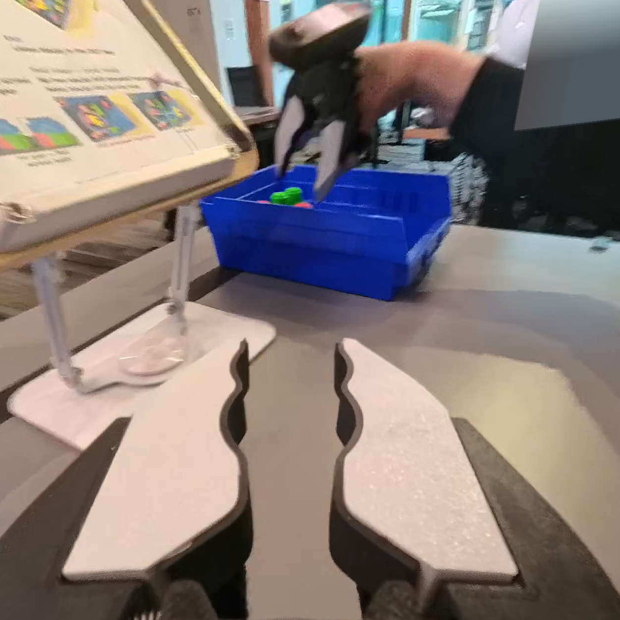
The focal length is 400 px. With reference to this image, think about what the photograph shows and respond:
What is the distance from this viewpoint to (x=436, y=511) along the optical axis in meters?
0.067

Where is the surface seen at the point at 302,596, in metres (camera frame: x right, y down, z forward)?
(-0.004, 0.159, 0.197)

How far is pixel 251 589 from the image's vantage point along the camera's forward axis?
20.1cm

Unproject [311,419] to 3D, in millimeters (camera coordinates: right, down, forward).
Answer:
(0, 93, 322)

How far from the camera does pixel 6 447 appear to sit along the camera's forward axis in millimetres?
298

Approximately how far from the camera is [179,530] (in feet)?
0.201

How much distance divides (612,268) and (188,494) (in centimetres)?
65.7

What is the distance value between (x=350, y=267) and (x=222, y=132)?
0.196 metres

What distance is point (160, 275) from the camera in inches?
23.09

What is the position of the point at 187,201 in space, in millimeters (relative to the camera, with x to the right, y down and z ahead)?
(-102, -85, 344)

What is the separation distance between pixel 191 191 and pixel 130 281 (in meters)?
0.280

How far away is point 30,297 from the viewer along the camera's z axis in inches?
90.34

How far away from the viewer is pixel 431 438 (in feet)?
0.277

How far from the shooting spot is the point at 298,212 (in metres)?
0.487

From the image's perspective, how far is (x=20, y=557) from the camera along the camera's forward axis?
0.056 m
